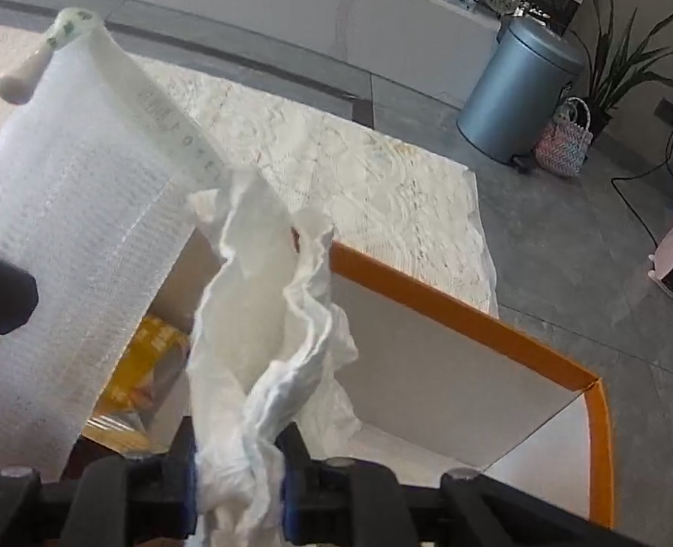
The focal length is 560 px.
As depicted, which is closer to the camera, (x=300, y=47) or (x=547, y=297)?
(x=547, y=297)

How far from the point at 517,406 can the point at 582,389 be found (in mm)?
35

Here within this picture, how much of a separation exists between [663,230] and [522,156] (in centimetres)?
72.9

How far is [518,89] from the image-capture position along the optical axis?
1.439m

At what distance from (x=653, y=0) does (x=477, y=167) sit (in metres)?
1.006

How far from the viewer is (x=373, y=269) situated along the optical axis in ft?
0.781

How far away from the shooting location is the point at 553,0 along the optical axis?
1650mm

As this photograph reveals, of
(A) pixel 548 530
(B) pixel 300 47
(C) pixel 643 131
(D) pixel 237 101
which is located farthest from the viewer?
(C) pixel 643 131

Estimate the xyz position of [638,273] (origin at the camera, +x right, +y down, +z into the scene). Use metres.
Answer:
(0.909, -0.009, 1.510)

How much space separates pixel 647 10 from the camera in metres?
1.611

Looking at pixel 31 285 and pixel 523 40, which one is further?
pixel 523 40

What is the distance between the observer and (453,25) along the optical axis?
152.4 cm

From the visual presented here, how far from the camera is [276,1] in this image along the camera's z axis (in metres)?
1.503

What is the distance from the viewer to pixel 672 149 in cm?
198.5

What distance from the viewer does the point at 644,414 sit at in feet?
3.638

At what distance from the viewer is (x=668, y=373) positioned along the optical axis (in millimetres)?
1249

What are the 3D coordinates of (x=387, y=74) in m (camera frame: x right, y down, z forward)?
(0.171, -0.608, 1.654)

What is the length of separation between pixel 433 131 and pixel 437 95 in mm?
207

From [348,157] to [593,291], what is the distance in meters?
1.061

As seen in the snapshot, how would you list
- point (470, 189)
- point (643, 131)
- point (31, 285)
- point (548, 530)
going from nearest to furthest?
point (548, 530) < point (31, 285) < point (470, 189) < point (643, 131)

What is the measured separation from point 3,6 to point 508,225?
1.507 m

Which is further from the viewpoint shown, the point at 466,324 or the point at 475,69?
the point at 475,69

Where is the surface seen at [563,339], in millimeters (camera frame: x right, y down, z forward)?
(503, 137, 1164)
